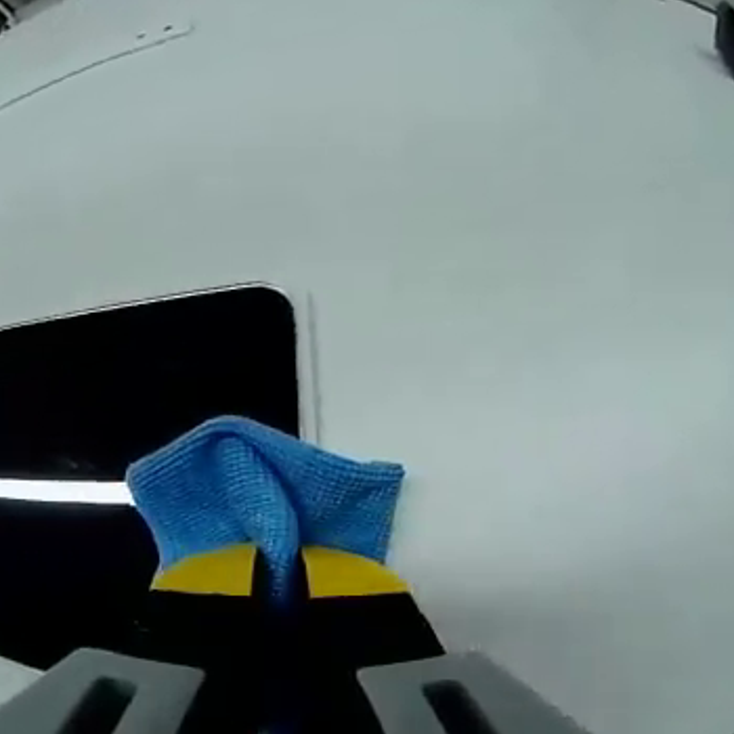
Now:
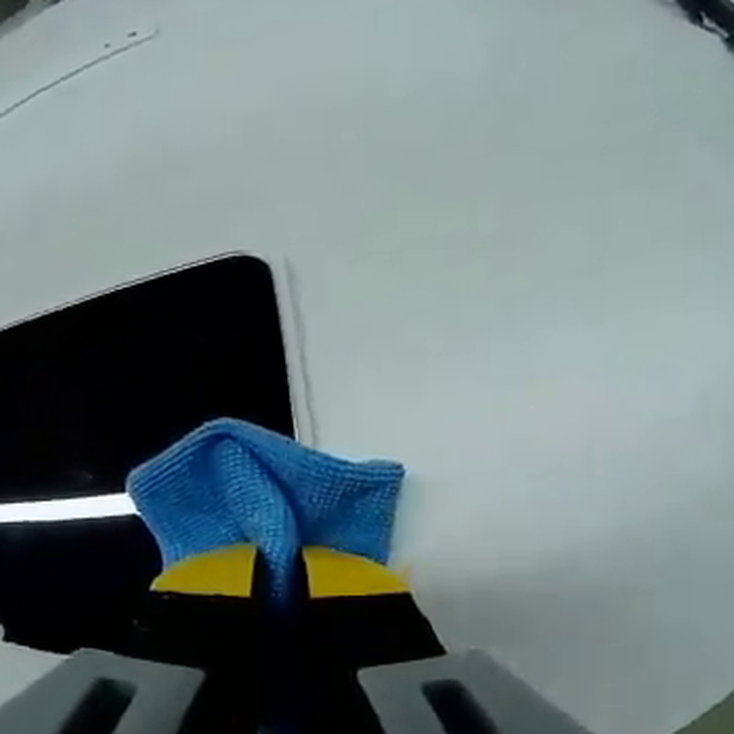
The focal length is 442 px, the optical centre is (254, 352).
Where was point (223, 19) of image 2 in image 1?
[261, 26]
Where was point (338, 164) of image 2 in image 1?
[364, 196]
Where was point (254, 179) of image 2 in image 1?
[278, 201]
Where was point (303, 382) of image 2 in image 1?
[306, 421]
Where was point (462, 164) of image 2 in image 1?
[489, 211]
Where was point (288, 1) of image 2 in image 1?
[328, 14]
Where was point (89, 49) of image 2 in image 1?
[121, 39]
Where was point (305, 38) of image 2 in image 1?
[342, 56]
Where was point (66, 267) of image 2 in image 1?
[76, 267]
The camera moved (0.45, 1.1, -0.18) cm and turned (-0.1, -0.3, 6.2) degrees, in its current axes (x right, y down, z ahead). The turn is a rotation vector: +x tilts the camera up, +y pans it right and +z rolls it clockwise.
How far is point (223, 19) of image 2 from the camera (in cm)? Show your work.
Match in image 1: (261, 26)
Lens distortion: too large to triangulate
Estimated depth ≈ 32.4 cm
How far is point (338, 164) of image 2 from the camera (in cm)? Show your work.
Match in image 1: (364, 196)
Lens distortion: too large to triangulate
Estimated depth ≈ 19.7 cm
